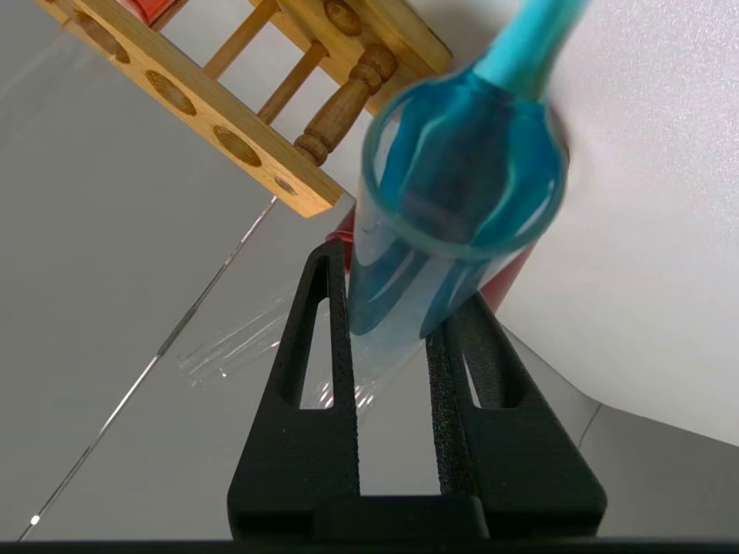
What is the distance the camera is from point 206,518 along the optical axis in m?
0.39

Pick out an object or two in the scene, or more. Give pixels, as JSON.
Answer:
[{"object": "blue-streaked tube", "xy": [454, 191]}]

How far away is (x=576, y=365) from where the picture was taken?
1.548 feet

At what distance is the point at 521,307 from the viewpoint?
0.43m

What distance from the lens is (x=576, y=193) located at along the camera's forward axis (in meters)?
0.25

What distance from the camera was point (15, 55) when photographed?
32.4cm

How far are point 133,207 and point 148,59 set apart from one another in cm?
22.2

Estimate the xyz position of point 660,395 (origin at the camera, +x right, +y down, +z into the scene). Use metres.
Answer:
(0.235, 0.095, 0.413)

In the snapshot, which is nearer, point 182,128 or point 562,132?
point 562,132

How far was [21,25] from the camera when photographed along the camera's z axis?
0.33 metres

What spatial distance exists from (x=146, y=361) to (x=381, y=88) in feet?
0.90

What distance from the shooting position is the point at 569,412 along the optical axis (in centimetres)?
53.9

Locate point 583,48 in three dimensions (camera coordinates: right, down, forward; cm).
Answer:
(7.5, -8.0, 17.6)

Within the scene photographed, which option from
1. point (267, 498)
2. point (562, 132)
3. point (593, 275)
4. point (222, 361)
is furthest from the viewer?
point (222, 361)

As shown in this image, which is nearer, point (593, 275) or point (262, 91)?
point (593, 275)

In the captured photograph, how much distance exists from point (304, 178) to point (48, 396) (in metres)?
0.29

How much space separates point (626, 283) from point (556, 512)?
0.855 feet

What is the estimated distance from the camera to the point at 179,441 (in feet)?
1.24
